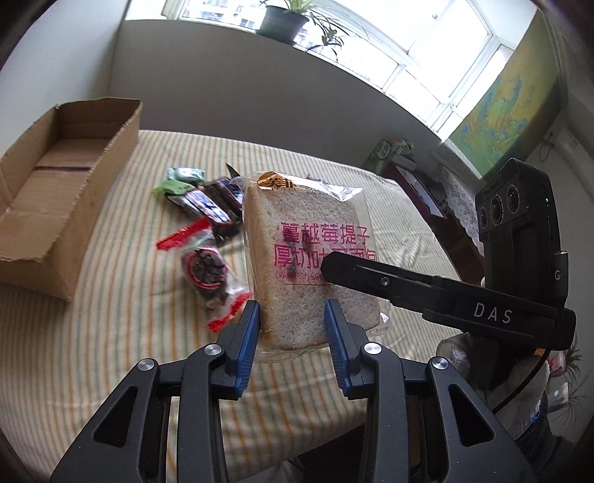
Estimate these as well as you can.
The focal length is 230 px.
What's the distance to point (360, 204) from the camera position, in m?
About 0.150 m
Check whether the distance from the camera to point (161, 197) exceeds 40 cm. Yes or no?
No
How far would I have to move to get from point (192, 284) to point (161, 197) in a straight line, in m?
About 0.121 m
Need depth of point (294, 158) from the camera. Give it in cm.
About 38.0 cm
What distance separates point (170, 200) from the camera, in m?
About 0.210 m
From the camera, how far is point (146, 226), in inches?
About 7.3 in
